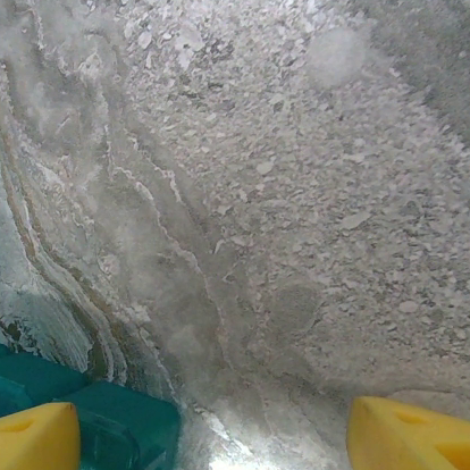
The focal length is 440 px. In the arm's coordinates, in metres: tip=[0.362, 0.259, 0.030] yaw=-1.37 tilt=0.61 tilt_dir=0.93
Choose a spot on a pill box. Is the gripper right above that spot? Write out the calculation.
Pill box: pixel (117, 436)
Going straight down, the gripper lands at: (237, 402)
Offset right in the image ~ -0.018 m
Offset up in the image ~ -0.003 m
Image right, in the arm's axes = (cos(yaw), sin(yaw)) = (cos(-1.37), sin(-1.37)) = (0.199, -0.980)
Image up, in the arm's axes = (-sin(yaw), cos(yaw)) = (0.980, 0.199)
Move = offset right * image right + offset up * image up = -0.018 * (0.199, -0.980) + (-0.003) * (0.980, 0.199) = (-0.007, 0.017) m
Target = tip + move = (0.362, 0.259) + (-0.007, 0.017) = (0.355, 0.276) m
Distance to move = sqrt((-0.007)**2 + 0.017**2) = 0.018 m
Lined up (within 0.02 m)? 0.018 < 0.02, so yes
